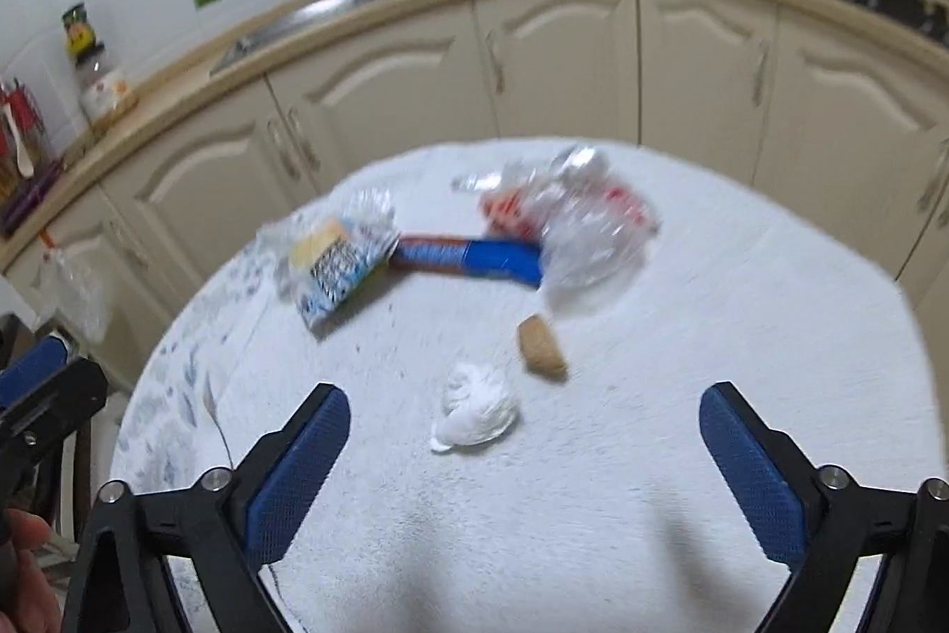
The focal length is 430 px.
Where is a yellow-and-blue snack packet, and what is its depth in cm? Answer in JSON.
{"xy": [339, 262], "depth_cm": 25.5}
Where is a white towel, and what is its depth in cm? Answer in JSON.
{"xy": [602, 504], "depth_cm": 16.7}
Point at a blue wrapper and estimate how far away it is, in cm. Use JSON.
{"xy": [472, 258], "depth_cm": 26.7}
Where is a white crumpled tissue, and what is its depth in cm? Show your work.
Pixel: (475, 407)
Endpoints: (441, 401), (512, 424)
Span in pixels = √((512 − 441)² + (424 − 401)²) = 75 px
Real span ≈ 3.5 cm
Depth = focal length × real span ÷ span in pixels = 430 × 3.5 ÷ 75 = 20.1 cm
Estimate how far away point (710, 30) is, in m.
0.747
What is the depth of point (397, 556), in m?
0.158
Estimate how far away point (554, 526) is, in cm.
16.3
